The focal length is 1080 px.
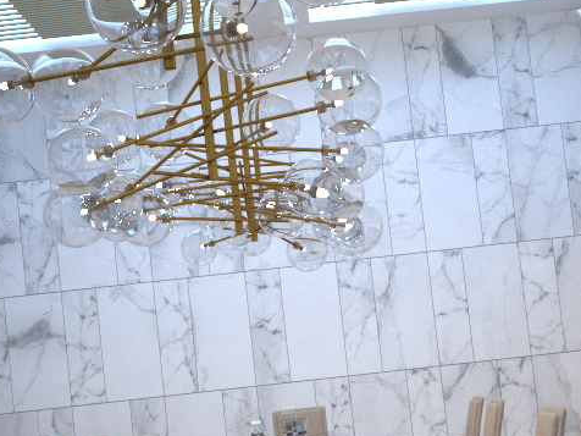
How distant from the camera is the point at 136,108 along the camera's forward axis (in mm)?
12154

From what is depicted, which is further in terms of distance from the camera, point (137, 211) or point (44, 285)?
point (44, 285)

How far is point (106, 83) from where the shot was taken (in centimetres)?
1221

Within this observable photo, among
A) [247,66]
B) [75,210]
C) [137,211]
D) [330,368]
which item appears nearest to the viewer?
[247,66]

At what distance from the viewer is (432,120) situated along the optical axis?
39.3 ft

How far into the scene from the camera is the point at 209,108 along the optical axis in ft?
15.8

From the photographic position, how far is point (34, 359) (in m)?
11.8

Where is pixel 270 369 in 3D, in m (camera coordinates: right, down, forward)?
(-0.22, 1.64, 11.66)

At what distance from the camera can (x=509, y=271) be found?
460 inches

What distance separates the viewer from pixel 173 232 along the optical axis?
11932 mm

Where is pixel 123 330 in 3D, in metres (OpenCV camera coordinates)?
(-1.80, 1.22, 11.80)

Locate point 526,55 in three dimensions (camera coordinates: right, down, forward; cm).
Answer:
(261, -179, 1202)

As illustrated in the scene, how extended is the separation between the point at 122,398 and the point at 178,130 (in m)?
6.93

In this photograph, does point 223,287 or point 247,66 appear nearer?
point 247,66

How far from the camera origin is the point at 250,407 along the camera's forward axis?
11.6 m

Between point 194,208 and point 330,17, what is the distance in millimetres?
5928

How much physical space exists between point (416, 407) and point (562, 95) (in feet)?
12.4

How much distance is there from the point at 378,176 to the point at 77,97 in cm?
796

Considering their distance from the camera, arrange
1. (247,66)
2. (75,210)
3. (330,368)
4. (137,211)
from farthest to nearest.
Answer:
(330,368), (137,211), (75,210), (247,66)

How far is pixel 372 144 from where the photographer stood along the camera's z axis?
4827 mm

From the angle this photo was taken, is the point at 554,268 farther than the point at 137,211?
Yes

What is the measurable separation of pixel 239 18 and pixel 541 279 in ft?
29.9

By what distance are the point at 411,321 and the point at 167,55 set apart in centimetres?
826
